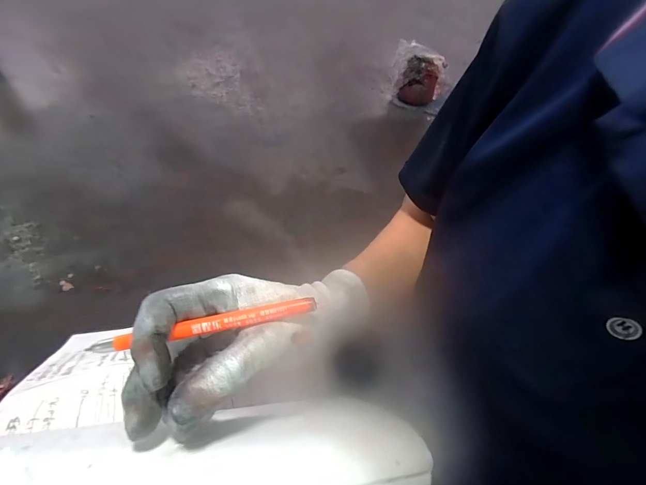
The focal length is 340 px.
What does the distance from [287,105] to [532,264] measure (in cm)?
149.9

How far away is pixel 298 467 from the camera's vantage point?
198 mm

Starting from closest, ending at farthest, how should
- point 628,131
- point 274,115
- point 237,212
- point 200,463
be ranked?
point 628,131 < point 200,463 < point 237,212 < point 274,115

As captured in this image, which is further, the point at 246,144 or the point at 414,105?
the point at 414,105

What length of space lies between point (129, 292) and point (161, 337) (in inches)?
31.88

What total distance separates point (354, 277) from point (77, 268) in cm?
92.5

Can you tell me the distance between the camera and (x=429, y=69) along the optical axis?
54.26 inches

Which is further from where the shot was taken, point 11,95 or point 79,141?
point 11,95

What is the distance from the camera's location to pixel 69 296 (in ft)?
2.747

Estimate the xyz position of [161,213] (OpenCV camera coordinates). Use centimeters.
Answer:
(-46.9, -8.3, 99.5)

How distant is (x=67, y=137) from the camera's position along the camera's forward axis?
1.180 m

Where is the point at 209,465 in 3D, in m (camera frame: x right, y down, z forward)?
(-0.062, 0.121, 0.187)

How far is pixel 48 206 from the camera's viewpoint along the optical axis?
3.439ft

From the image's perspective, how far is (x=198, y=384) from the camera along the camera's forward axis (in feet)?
0.591

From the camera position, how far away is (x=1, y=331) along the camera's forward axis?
769 millimetres

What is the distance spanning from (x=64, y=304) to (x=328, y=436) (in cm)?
88.1

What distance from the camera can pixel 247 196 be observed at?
44.06 inches

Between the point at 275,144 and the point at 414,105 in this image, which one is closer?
the point at 275,144

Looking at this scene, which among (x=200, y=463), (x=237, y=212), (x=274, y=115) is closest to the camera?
(x=200, y=463)

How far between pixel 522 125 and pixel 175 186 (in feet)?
3.711

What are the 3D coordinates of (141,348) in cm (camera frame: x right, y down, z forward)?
(-9.6, 5.6, 18.1)

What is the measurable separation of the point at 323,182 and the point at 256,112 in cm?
51.4

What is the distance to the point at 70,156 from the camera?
118.8 centimetres
